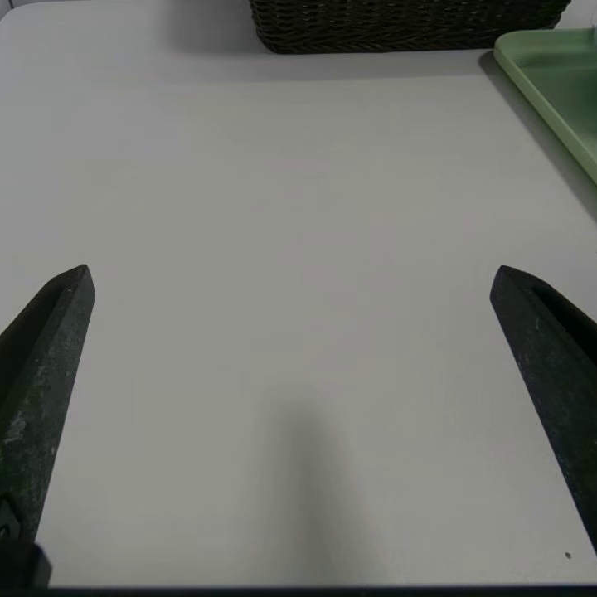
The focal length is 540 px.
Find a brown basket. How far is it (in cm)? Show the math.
Location: (303, 26)
Endpoints: (256, 26), (551, 26)
Apparent size = 551 - 256 = 295 px
True size ≈ 22.7 cm
Distance = focal length × true size / apparent size = 540 × 22.7 / 295 = 41.6 cm
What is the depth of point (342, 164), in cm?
31.6
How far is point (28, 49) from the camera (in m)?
0.465
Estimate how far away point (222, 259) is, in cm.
26.4
